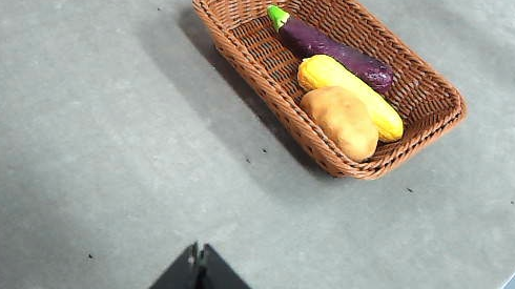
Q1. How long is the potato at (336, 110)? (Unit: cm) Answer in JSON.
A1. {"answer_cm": 9}

